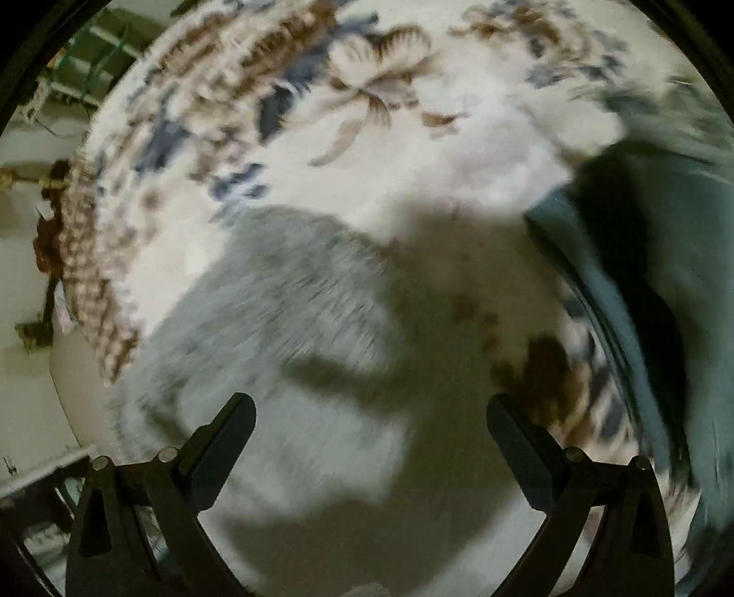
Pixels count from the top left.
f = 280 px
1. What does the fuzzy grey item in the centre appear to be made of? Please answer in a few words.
Soft, fluffy fabric
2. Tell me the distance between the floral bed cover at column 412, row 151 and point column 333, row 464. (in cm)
20cm
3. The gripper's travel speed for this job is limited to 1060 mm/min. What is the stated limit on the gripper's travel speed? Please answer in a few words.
1060 mm/min
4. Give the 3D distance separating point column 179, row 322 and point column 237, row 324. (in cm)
~5cm
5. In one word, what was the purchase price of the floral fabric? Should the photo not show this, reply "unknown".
Unknown
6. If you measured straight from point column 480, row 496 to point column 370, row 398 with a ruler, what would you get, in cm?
They're about 11cm apart.
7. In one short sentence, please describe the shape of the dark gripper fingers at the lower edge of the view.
The fingers are angular and bent, with blunt, rounded tips.
